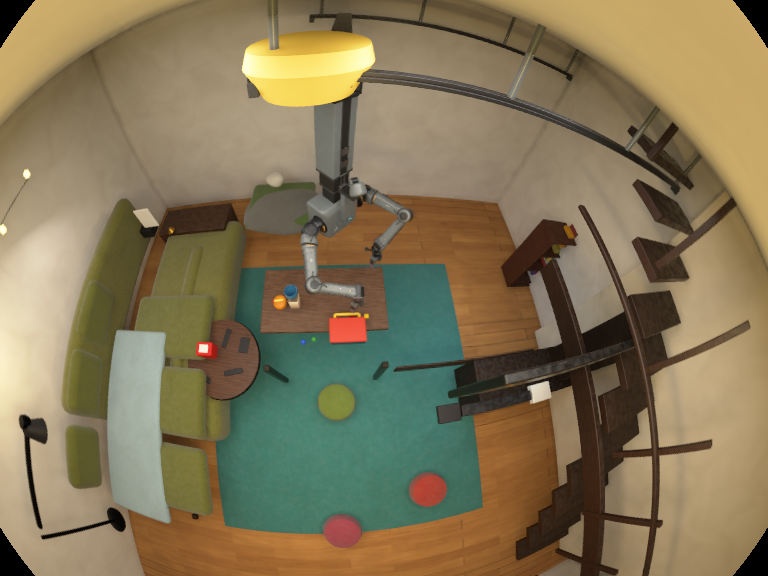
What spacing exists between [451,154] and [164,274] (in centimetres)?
374.1

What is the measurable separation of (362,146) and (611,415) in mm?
3610

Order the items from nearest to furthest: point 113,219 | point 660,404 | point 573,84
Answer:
point 660,404 < point 113,219 < point 573,84

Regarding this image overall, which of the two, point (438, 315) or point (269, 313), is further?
point (438, 315)

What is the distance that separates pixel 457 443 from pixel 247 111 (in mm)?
4189

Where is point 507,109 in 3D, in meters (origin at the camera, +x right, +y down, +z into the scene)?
(1.474, -2.131, 2.539)

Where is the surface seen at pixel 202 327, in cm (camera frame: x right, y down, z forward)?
(-159.9, 34.8, 202.0)

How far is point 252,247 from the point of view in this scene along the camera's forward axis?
3.133 metres

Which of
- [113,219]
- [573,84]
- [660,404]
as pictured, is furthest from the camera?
[573,84]

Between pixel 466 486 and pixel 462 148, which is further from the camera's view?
pixel 462 148

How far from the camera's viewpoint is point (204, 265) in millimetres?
2399

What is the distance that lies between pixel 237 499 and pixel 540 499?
3.342 meters

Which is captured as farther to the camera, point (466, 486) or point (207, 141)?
point (207, 141)

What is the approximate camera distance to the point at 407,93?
2388 mm

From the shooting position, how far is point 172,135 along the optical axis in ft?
7.316

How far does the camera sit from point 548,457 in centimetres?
241.5

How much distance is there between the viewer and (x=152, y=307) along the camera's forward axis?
6.531ft

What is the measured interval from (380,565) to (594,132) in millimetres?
3793

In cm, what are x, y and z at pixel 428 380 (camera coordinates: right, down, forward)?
(46.2, 96.0, 269.7)

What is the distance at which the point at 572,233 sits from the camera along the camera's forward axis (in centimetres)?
254.1

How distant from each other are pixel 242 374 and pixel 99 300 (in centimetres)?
167.7

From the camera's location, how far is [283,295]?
6.811ft

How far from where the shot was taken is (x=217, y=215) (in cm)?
263.3
